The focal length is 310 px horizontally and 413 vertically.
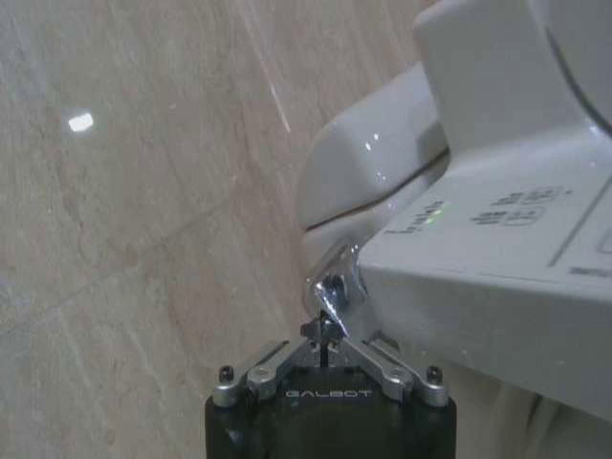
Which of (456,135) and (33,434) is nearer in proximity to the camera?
(456,135)

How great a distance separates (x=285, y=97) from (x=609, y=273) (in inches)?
13.02

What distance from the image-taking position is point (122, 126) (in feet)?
0.950

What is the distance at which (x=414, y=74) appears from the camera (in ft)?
0.934

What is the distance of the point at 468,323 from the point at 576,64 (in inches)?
3.84

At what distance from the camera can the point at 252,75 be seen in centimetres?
35.8

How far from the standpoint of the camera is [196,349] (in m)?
0.291

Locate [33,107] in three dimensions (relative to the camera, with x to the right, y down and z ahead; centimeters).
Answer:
(-23.6, -8.0, 26.5)

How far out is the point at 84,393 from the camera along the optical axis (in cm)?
27.8

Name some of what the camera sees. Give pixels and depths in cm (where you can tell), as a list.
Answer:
- bowl (363, 181): 24.4 cm
- shiny chrome fitting (334, 277)
- button panel (497, 249): 11.8 cm

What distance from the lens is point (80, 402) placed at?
0.282 m

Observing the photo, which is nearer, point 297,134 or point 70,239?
point 70,239

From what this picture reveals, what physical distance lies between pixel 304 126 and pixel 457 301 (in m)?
0.280

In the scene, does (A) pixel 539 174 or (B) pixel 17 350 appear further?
(B) pixel 17 350

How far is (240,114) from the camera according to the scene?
34.1cm

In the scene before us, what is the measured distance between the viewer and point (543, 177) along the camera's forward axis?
0.463ft

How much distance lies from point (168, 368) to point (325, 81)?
30.4 cm

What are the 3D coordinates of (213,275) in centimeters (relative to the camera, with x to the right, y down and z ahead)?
(-9.0, 3.1, 29.2)
